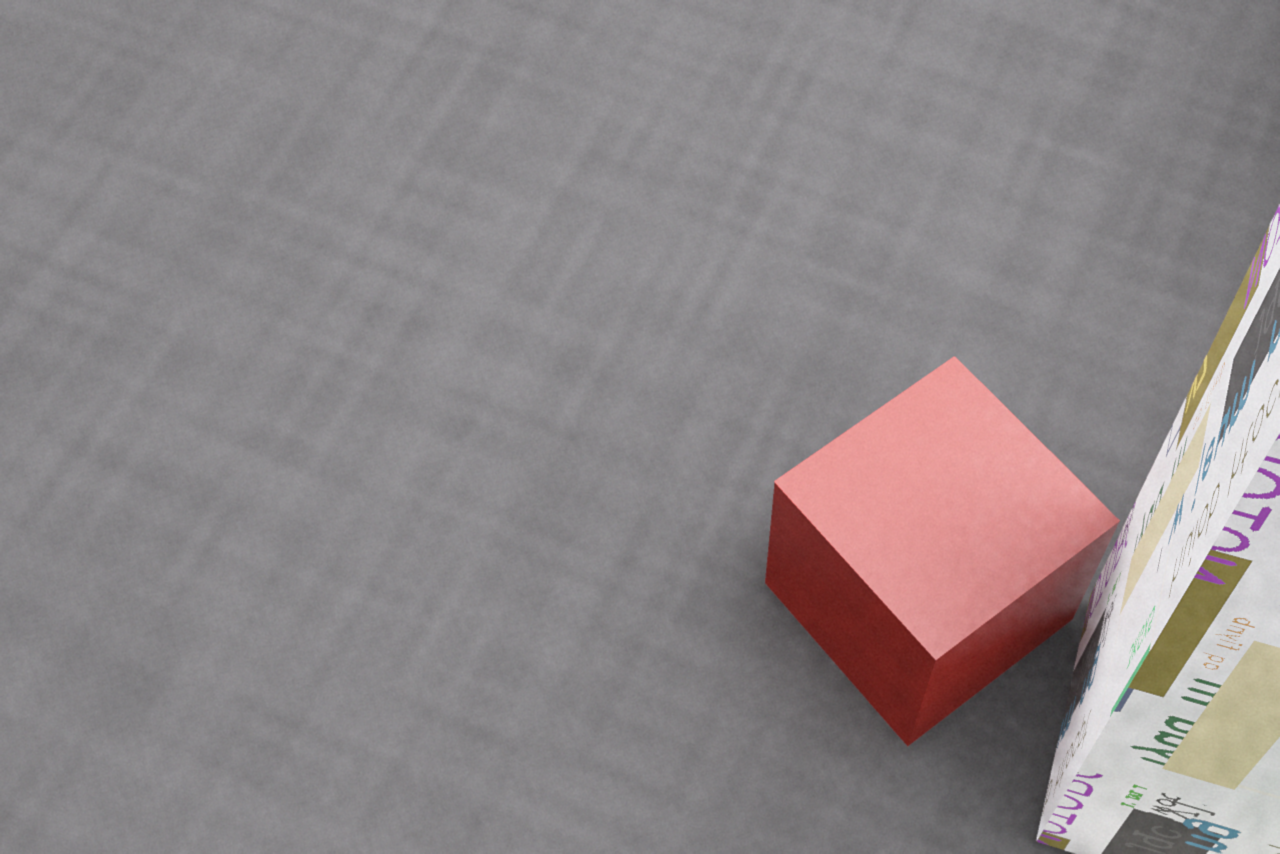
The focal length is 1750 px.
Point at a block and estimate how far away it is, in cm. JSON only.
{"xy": [933, 547], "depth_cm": 27.6}
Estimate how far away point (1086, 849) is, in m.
0.28
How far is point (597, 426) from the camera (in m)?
0.33
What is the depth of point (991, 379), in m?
0.34
